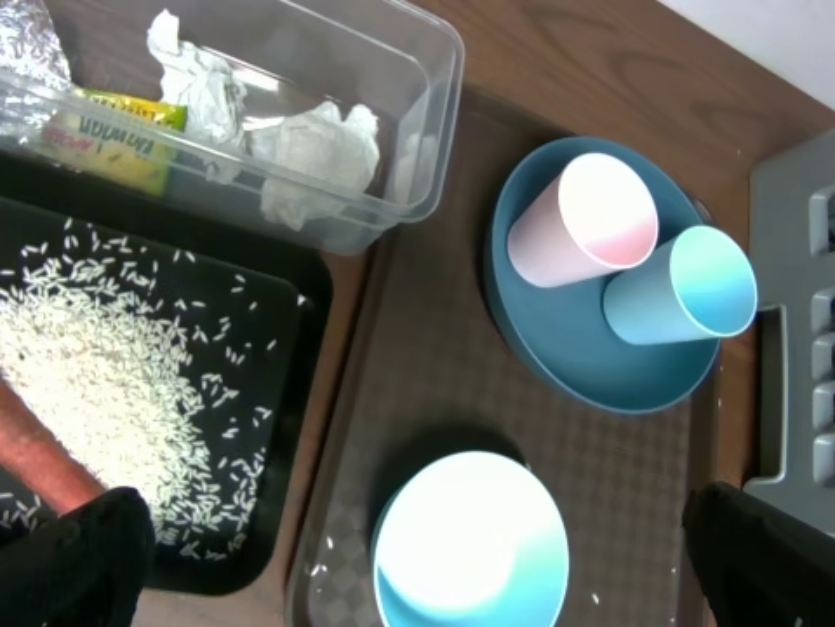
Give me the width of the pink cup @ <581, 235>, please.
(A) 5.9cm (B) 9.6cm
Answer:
B
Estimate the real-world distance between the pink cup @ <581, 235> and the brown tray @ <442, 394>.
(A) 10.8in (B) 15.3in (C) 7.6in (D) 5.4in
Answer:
D
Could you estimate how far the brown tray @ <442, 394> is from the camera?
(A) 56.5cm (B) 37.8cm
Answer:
B
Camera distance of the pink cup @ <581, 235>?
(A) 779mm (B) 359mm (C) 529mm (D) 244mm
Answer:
B
